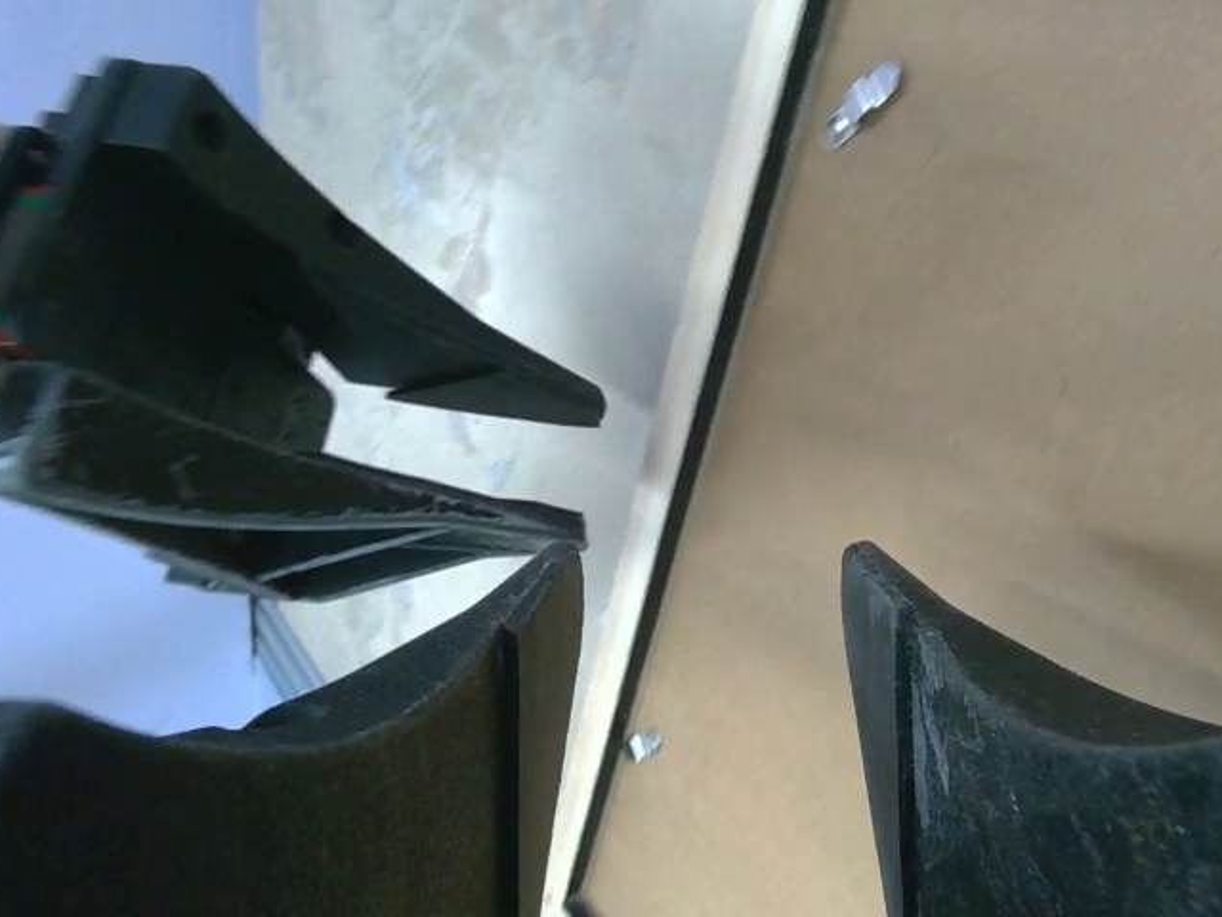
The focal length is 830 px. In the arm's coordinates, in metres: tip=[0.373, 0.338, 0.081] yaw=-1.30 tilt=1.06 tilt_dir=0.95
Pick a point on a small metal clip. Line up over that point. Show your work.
Small metal clip: pixel (875, 86)
Where the gripper would land: (908, 513)
Offset right in the image ≈ -0.009 m
Offset up in the image ≈ 0.093 m
Image right, in the arm's axes = (cos(yaw), sin(yaw)) = (cos(-1.30), sin(-1.30)) = (0.267, -0.964)
Image up, in the arm's axes = (-sin(yaw), cos(yaw)) = (0.964, 0.267)
Move = offset right · image right + offset up · image up = -0.009 · (0.267, -0.964) + 0.093 · (0.964, 0.267) = (0.087, 0.034) m
New position = tip + move = (0.373, 0.338) + (0.087, 0.034) = (0.460, 0.372) m
Length of the move = √(0.087² + 0.034²) = 0.093 m
Already lined up (within 0.02 m)? 0.093 ≥ 0.02, so no
